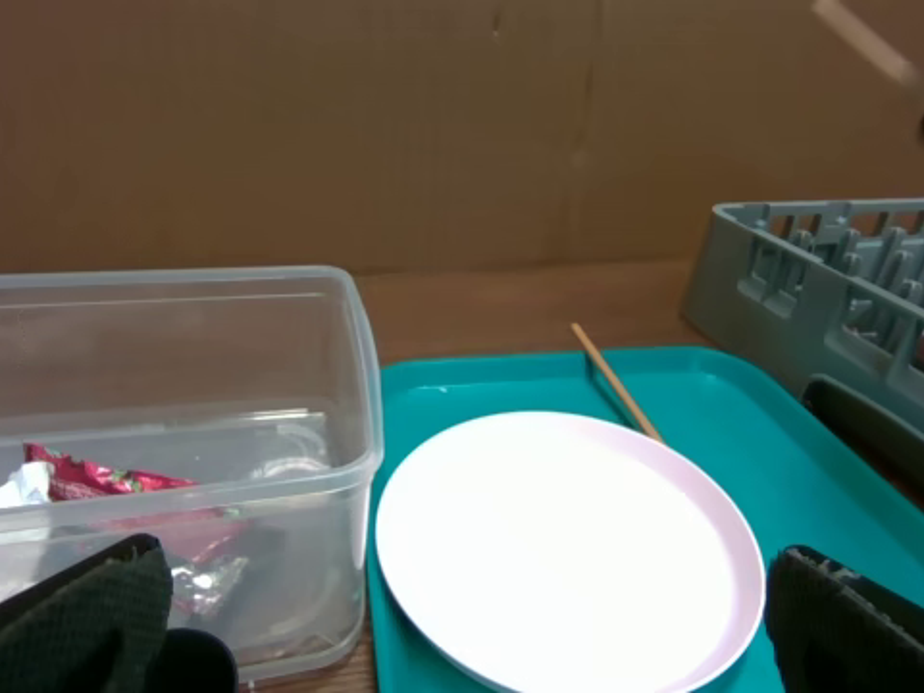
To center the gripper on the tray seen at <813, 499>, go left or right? right
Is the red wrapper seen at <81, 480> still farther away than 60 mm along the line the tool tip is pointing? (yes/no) yes
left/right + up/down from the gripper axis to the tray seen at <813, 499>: 202 mm right, 169 mm down
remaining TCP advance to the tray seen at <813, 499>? 221 mm
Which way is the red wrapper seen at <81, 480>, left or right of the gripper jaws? left
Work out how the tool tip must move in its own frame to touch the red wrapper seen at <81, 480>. 173 mm left, 102 mm down, 151 mm forward
